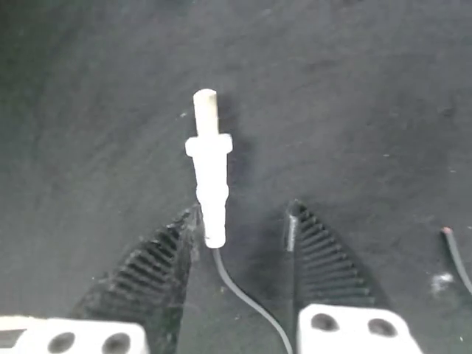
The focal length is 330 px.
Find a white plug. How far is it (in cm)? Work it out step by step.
Position in the image: (208, 166)
Edges: (209, 89), (209, 247)
Size in pixels = 247 − 89 = 158 px
True size ≈ 6.2 cm
Distance = focal length × true size ÷ size in pixels = 330 × 6.2 ÷ 158 = 12.9 cm
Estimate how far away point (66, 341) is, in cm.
7.3
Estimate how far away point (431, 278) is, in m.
0.16
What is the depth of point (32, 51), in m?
0.11
